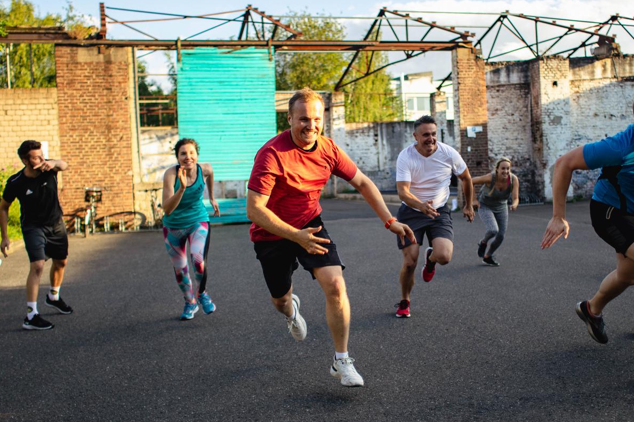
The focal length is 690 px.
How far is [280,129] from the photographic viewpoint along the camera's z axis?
125 ft

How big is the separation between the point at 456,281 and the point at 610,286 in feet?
12.4

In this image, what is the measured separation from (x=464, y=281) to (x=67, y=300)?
16.7 feet

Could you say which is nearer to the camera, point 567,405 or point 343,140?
point 567,405

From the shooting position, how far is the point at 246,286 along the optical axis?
9447 millimetres

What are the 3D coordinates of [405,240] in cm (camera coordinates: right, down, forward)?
(84, 28, 652)

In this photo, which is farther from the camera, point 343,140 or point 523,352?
point 343,140

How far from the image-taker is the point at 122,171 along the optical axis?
63.0 ft

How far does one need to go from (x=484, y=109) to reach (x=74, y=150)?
12782mm

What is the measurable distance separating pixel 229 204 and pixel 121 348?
14.2 metres

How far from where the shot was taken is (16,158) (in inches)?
736

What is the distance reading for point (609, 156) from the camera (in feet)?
15.7

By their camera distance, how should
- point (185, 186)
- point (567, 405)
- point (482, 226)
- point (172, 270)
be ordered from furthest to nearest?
point (482, 226) → point (172, 270) → point (185, 186) → point (567, 405)

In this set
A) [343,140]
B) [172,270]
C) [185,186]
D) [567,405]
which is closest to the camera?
[567,405]

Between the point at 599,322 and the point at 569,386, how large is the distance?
0.97 m

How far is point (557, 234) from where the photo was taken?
4730mm

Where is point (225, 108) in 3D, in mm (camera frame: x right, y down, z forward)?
(-2628, -2969, 20253)

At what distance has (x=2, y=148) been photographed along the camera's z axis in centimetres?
1869

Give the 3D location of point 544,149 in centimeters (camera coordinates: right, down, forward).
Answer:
(780, -211, 2334)

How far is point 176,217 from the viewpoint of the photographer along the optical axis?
754cm

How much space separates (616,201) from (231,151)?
53.0 ft

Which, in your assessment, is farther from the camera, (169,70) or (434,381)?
(169,70)

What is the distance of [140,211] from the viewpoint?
1966 cm
